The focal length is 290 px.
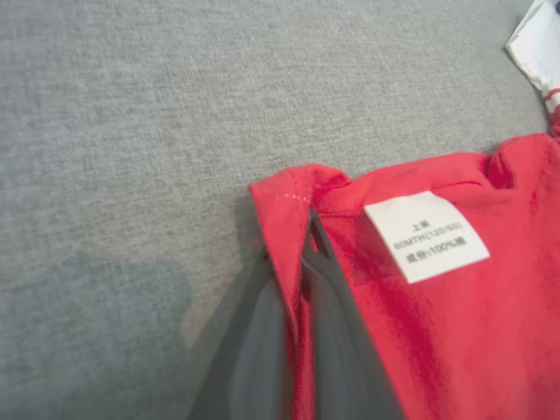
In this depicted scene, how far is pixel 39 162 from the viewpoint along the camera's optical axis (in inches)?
3.01

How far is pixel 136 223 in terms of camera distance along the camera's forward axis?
8.1cm

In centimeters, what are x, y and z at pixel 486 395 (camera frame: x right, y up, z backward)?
(7.7, -6.9, -10.1)

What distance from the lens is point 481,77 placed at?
0.166 meters

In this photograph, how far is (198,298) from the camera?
82 millimetres

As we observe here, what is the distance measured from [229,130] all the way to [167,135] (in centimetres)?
2.0

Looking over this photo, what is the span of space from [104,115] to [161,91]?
19 mm

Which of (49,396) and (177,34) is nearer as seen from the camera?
(49,396)

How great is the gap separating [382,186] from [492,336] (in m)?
0.074

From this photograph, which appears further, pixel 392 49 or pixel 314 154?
pixel 392 49

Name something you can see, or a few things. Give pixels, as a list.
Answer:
- label (427, 236)

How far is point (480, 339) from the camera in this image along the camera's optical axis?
0.352 feet

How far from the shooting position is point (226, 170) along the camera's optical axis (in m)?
0.094

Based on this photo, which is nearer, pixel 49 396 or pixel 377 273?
pixel 49 396

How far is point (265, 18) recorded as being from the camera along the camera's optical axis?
11.7cm

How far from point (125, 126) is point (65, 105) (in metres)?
0.017

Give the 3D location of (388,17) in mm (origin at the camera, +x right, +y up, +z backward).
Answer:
(60, 106, -149)

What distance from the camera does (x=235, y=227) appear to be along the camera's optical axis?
0.090 metres
